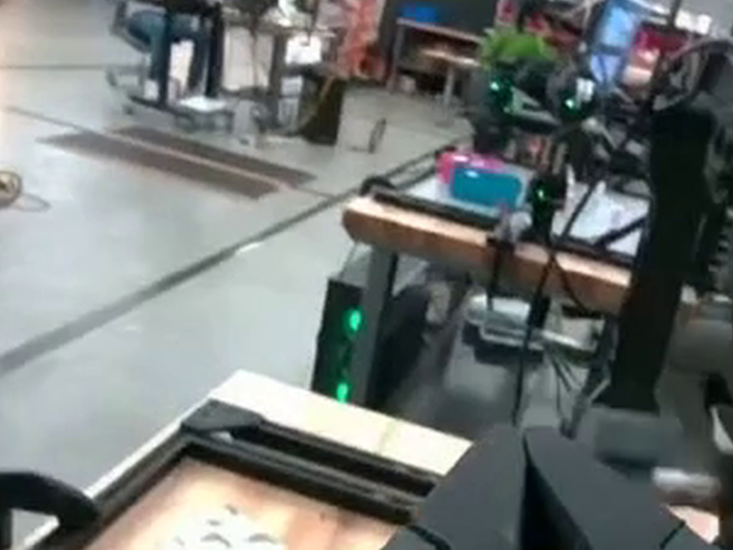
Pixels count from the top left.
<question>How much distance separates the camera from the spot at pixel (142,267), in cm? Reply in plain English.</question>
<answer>The spot at pixel (142,267) has a depth from the camera of 338.4 centimeters.</answer>
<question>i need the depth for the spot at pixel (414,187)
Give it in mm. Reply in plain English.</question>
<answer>The distance between the lens and the spot at pixel (414,187) is 1982 millimeters.</answer>
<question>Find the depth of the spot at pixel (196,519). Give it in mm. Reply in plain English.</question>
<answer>The estimated depth of the spot at pixel (196,519) from the camera is 658 millimeters.</answer>
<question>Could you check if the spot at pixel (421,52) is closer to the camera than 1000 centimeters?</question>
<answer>Yep</answer>
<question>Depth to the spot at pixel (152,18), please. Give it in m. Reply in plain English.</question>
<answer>Measured from the camera, the spot at pixel (152,18) is 5.654 meters away.</answer>
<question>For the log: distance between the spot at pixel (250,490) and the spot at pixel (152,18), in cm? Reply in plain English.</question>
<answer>The real-world distance between the spot at pixel (250,490) and the spot at pixel (152,18) is approximately 546.3 centimeters.</answer>
